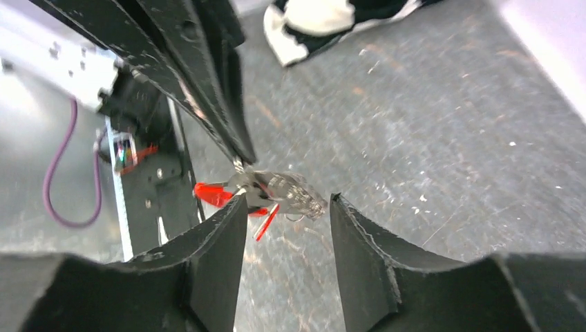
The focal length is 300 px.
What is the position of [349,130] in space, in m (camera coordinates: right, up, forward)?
(0.104, 0.066, 0.540)

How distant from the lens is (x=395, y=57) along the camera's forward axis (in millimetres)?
599

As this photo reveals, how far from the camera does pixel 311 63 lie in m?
0.59

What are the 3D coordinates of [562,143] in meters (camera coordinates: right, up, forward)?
(0.484, 0.042, 0.528)

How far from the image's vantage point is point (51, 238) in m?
0.47

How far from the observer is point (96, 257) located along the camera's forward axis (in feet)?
1.51

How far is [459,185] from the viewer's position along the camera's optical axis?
502 mm

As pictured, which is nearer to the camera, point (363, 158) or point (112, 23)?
point (112, 23)

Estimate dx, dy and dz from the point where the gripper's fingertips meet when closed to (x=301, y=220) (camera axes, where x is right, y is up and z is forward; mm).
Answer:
(18, -69, 333)

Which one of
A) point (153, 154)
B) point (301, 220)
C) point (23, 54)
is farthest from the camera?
point (153, 154)

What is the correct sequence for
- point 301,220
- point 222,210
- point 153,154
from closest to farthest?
point 222,210, point 301,220, point 153,154

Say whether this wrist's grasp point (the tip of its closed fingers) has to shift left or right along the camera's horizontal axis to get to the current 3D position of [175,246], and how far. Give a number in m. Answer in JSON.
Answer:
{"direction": "left", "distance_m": 0.031}

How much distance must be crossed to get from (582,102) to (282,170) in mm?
575

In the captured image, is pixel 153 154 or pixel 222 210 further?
pixel 153 154

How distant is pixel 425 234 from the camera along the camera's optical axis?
0.47m

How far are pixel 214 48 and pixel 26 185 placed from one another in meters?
0.53

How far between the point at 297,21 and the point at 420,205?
16.08 inches

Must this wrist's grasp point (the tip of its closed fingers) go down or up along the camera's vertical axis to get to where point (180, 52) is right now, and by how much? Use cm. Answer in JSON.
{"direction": "up", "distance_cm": 7.2}

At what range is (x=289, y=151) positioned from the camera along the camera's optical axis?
1.725 ft

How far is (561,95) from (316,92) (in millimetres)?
465

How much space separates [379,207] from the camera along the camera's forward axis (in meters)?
0.49

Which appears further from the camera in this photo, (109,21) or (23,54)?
(23,54)

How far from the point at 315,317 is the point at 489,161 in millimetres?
395

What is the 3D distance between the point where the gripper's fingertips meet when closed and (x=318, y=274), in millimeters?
339

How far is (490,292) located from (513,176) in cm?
59.0

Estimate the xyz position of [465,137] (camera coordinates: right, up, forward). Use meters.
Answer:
(0.313, 0.053, 0.534)

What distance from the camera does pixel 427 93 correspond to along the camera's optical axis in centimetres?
56.7
